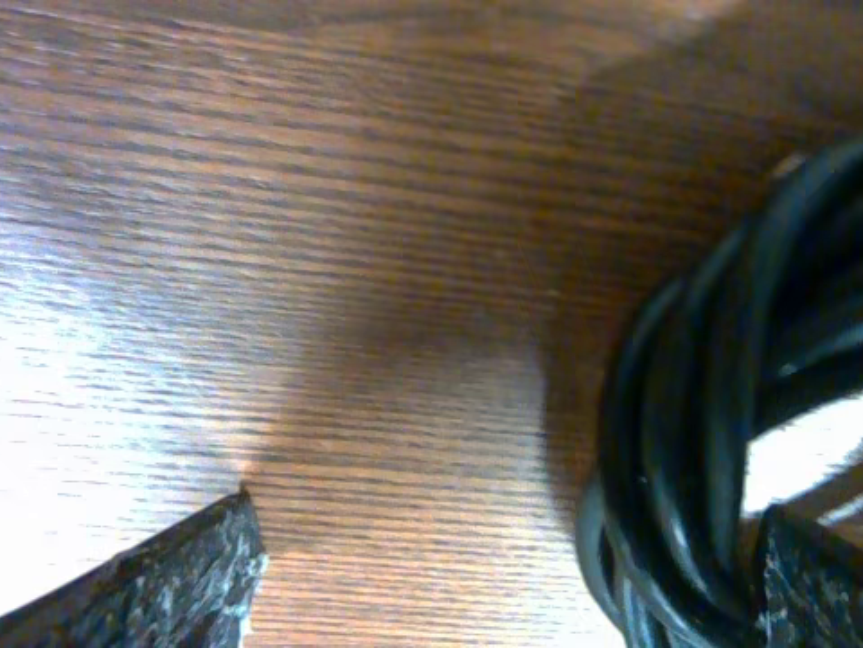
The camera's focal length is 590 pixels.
<question>How far to the left or right of where the gripper is pointing is the coil at (x=806, y=360), in cm? Format: JSON Use signs: + is left.</question>
<answer>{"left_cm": -3.8}</answer>
